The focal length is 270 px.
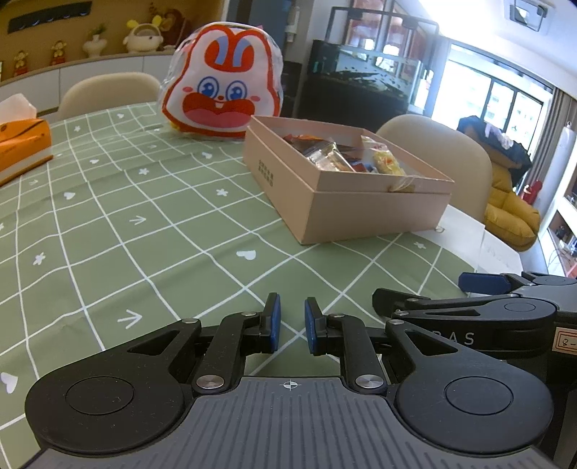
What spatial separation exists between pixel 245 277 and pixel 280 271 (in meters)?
0.027

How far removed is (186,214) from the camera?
0.780ft

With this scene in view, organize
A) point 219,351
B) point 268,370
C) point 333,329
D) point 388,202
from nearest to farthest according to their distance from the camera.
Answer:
point 219,351 < point 333,329 < point 268,370 < point 388,202

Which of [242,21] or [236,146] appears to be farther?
[242,21]

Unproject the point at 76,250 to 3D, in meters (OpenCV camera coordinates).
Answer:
(-0.171, 0.009, 0.168)

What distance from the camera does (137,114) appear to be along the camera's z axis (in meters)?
0.462

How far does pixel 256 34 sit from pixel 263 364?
469mm

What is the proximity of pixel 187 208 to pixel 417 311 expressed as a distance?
0.213 metres

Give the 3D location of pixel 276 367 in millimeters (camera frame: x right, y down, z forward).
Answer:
(-7, 69, 135)

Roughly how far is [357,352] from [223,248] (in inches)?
6.12

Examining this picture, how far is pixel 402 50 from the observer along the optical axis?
2561mm

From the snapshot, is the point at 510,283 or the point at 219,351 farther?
the point at 510,283

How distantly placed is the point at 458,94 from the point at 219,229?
4.599 meters

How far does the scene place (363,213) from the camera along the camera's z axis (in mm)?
233

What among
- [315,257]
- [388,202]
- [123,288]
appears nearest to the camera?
[123,288]

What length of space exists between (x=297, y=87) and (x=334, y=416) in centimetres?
246.9

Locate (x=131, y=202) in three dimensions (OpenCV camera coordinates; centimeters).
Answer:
(-15.8, -3.6, 23.6)

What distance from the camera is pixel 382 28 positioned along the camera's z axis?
7.613ft

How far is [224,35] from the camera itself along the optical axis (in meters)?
0.343

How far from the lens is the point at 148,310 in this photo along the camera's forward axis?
0.146 m

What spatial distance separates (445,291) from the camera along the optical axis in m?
0.210

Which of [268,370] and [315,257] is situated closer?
[268,370]

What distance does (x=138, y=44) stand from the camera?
916 mm
